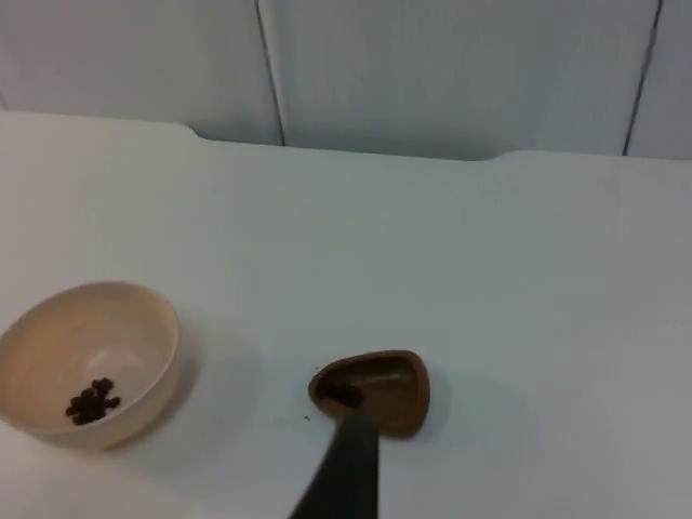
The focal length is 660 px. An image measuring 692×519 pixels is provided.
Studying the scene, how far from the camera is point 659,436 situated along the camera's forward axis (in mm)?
481

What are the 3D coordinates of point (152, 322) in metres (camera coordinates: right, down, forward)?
(-0.161, 0.037, 0.555)

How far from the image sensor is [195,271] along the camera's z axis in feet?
2.144

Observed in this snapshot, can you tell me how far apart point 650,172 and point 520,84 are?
6.51 inches

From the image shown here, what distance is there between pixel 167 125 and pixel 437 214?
0.391 m

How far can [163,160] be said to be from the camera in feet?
2.622

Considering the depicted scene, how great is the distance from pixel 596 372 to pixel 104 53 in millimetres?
651

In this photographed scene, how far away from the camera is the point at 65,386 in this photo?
1.843 ft

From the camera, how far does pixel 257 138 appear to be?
834mm

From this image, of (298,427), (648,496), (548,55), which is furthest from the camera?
(548,55)

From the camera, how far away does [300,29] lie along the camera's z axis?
0.701m

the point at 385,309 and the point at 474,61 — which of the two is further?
the point at 474,61

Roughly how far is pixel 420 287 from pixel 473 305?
0.052 metres

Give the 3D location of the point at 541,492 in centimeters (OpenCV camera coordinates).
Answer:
(13.5, 14.8, 45.8)

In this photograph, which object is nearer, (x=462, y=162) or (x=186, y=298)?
(x=186, y=298)

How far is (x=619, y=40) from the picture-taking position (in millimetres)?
624

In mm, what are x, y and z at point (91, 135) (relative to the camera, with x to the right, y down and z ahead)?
(-326, -184, 855)

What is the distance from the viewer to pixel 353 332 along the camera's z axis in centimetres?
57.8

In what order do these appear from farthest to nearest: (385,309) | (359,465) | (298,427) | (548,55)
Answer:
1. (548,55)
2. (385,309)
3. (298,427)
4. (359,465)

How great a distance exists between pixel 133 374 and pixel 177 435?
0.255ft

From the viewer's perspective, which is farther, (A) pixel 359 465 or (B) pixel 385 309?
(B) pixel 385 309

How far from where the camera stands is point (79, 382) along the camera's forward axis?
0.566 meters
